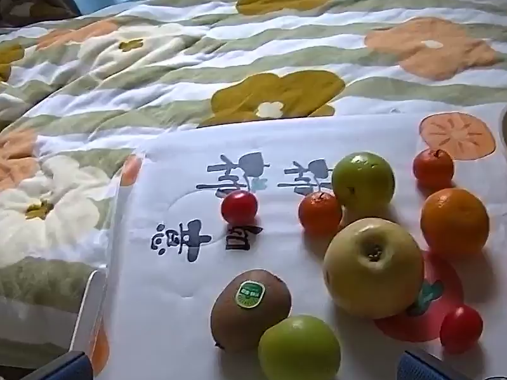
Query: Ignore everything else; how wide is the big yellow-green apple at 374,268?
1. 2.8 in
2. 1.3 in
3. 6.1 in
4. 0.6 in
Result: 1.
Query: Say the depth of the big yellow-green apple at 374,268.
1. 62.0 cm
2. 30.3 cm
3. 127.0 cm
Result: 2.
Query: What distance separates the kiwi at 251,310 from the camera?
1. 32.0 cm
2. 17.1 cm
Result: 1.
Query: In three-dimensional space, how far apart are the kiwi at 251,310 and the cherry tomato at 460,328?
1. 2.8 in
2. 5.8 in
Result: 2.
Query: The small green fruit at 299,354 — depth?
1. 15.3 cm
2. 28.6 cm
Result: 2.
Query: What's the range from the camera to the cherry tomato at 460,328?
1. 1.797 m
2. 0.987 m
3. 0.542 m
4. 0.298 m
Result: 4.
